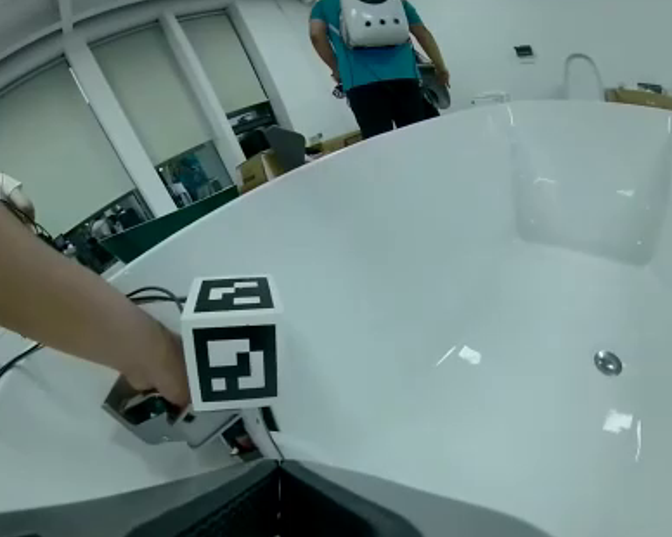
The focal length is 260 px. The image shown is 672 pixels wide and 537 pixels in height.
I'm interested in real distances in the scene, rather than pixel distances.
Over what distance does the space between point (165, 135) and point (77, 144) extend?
0.809m

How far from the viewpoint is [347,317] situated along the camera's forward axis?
15.62 inches

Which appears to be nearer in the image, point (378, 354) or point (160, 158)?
point (378, 354)

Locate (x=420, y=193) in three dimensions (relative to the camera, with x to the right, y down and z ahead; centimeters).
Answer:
(16.0, -14.5, 51.1)

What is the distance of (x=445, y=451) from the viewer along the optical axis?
360 millimetres

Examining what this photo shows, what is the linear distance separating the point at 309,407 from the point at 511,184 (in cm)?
96.0

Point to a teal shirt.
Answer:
(380,68)

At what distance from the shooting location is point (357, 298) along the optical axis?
40.9cm

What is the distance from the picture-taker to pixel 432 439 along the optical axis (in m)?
0.385

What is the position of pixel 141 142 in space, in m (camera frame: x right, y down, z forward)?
(-1.700, -1.265, 1.987)

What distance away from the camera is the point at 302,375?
13.61 inches

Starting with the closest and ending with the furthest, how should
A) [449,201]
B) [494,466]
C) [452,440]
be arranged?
[494,466] → [452,440] → [449,201]

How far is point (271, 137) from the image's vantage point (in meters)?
1.945

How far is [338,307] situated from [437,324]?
0.280 metres

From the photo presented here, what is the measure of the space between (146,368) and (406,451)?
1.385ft

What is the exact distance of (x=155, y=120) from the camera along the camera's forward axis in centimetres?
204.5

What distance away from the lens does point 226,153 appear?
254.9 centimetres

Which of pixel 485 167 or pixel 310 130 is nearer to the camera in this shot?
pixel 485 167
